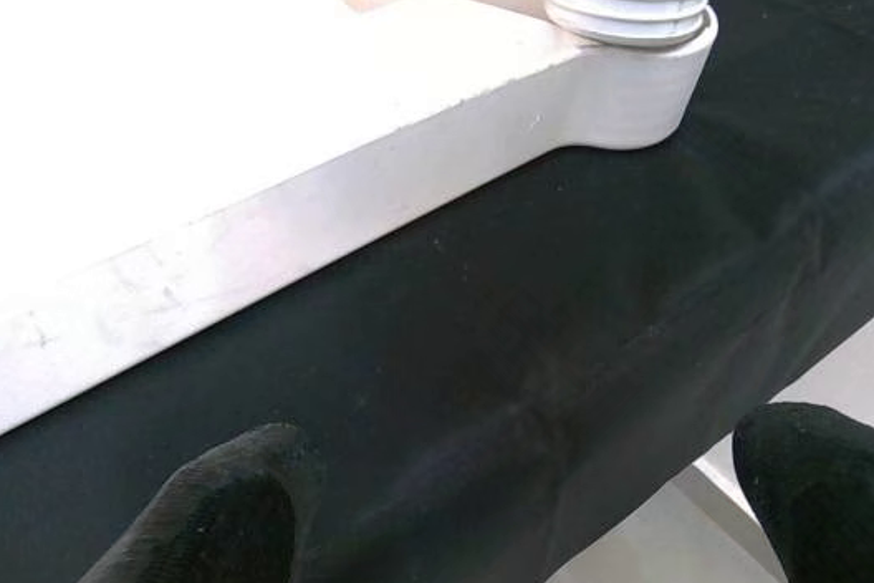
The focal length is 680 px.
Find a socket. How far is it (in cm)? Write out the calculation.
Position in the image: (634, 30)
Opposite edges: (545, 6), (707, 6)
Size in pixels = 707 − 545 = 162 px
Real size ≈ 5.2 cm
Distance from the camera = focal length × real size / size in pixels = 680 × 5.2 / 162 = 21.8 cm
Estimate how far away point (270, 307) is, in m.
0.190
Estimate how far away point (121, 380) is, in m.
0.173
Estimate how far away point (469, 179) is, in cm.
21.4
